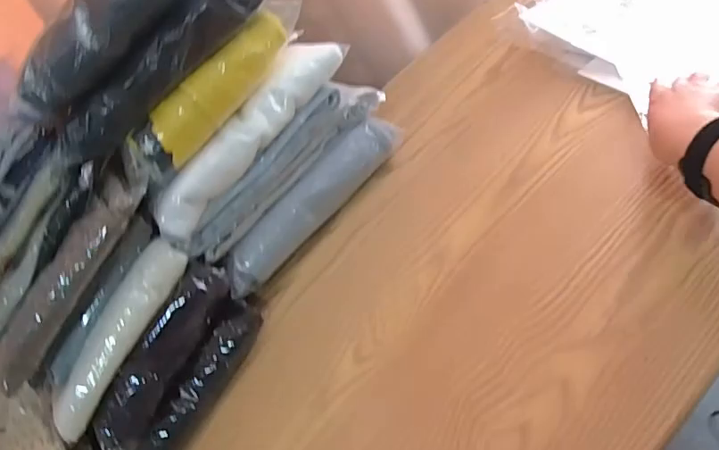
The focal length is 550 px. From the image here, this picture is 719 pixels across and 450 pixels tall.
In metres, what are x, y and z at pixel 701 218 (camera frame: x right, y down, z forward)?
(0.306, -0.010, 0.428)

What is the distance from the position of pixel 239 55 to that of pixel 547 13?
1.307 ft

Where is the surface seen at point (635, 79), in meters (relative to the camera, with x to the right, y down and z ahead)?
(0.290, -0.166, 0.530)

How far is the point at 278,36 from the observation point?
55.4cm

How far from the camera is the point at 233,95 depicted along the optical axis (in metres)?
0.557

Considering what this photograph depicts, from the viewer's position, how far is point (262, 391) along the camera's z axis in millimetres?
586

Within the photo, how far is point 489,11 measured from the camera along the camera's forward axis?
2.549 feet

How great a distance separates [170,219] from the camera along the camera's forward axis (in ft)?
1.788

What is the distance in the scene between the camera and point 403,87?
76.3 cm

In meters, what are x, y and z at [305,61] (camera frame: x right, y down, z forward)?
(-0.068, -0.175, 0.584)

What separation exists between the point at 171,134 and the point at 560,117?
1.383ft

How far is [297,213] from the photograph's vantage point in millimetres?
636

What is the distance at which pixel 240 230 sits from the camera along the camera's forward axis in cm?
62.4

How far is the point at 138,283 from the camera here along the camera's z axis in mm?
550

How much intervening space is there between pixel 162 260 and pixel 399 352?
0.265m
